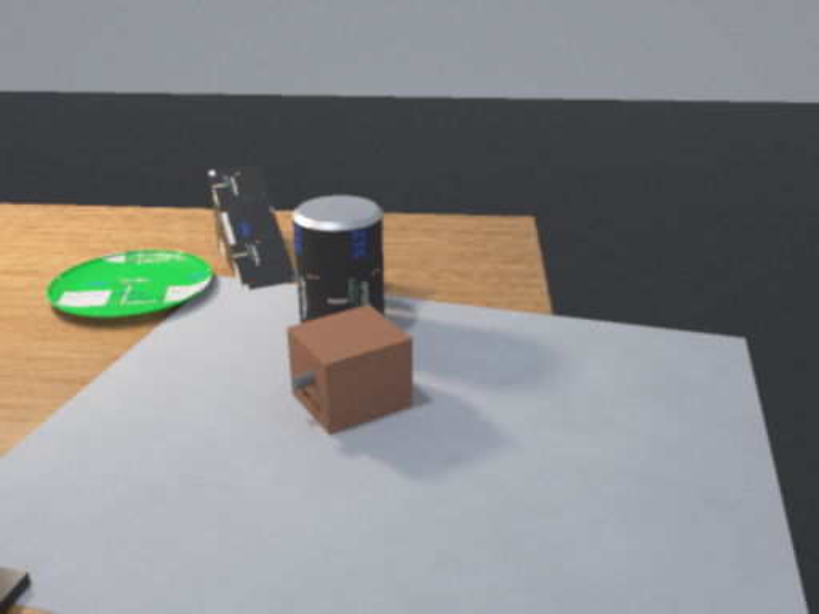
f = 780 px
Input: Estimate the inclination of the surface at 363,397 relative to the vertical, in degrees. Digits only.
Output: 0
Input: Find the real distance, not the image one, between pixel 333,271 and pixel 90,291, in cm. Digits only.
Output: 27.5
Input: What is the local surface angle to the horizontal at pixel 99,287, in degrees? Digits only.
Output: 0
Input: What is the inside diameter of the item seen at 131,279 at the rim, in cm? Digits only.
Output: 14.8
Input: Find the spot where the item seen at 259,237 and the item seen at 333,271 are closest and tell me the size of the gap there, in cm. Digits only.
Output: 7.2
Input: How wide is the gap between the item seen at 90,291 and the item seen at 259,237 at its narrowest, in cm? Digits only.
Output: 2.2
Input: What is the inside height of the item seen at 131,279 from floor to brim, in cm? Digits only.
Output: 0.9
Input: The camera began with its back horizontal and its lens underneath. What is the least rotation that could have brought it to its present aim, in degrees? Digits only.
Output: 63
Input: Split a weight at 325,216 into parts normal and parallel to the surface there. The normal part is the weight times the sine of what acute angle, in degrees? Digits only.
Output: 88
